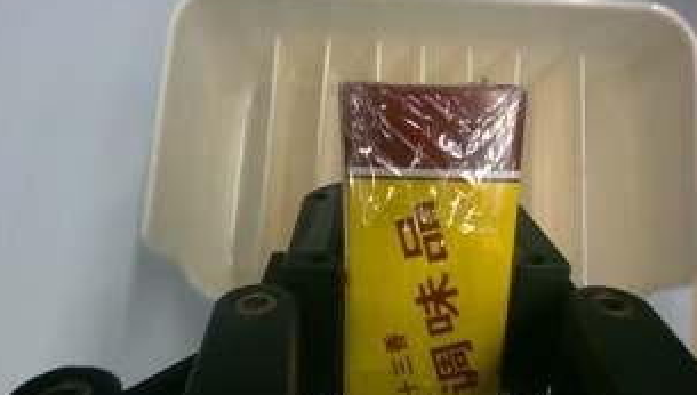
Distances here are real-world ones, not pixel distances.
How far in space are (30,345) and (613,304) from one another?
320mm

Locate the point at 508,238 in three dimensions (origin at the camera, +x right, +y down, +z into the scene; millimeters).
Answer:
(25, 6, 76)

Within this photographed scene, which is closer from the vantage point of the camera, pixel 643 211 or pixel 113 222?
pixel 643 211

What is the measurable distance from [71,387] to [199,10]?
20.4 centimetres

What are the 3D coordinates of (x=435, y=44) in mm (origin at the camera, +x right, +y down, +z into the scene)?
(44, -78, 253)

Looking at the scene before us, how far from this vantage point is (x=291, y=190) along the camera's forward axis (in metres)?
0.293

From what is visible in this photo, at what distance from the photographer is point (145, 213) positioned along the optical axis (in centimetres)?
20.5

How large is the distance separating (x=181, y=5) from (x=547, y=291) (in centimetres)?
20.3

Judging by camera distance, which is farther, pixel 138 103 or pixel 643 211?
pixel 138 103

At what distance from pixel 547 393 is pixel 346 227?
1.75 inches

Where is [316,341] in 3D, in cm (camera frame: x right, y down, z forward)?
(-0.5, 2.3, 8.0)

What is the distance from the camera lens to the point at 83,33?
32.7 centimetres

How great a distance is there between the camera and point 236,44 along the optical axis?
0.264 metres

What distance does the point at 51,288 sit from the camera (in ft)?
0.969

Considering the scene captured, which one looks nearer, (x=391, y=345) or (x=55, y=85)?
(x=391, y=345)

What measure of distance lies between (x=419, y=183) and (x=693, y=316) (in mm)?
289

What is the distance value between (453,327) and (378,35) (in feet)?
0.656

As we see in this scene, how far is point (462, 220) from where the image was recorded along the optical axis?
0.245 ft

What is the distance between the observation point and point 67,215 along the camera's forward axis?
0.997 ft

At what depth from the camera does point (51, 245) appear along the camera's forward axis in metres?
0.300

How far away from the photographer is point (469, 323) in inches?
3.02

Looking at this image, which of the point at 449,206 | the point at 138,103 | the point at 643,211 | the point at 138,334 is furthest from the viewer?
the point at 138,103

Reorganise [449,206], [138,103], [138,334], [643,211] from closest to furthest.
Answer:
[449,206] < [643,211] < [138,334] < [138,103]
